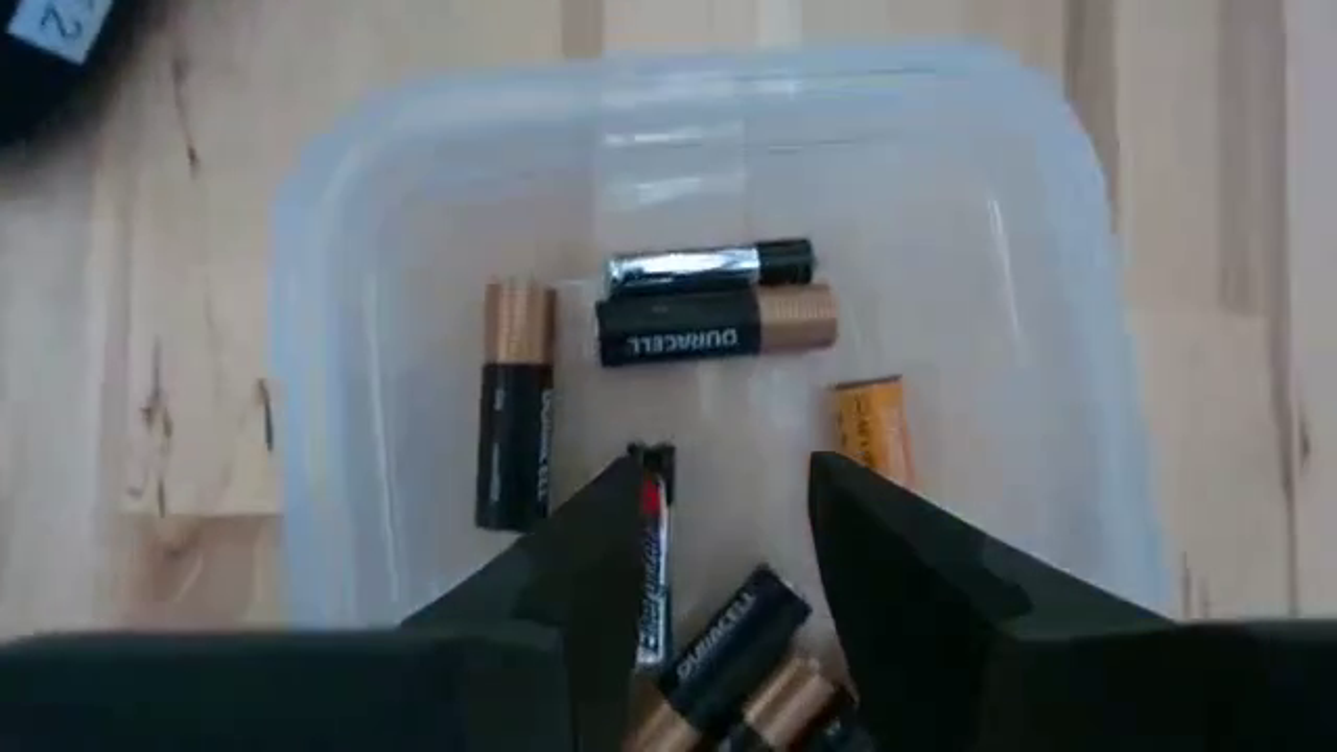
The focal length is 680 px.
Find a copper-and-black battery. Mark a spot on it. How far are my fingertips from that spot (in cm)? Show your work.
Where the fingertips would meet: pixel (735, 493), depth: about 10.9 cm
Copper-and-black battery: pixel (508, 504), depth: about 11.8 cm
Ahead = object depth - fingertip depth = 11.8 - 10.9 = 0.9 cm
Right of the fingertips: about -3.9 cm
Down from the fingertips: about 0.4 cm
Straight-line distance = sqrt(ahead^2 + right^2 + down^2) = sqrt(0.9^2 + (-3.9)^2 + 0.4^2) = 4.0 cm
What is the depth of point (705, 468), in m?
0.133
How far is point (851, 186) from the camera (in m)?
0.140
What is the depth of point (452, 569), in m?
0.128
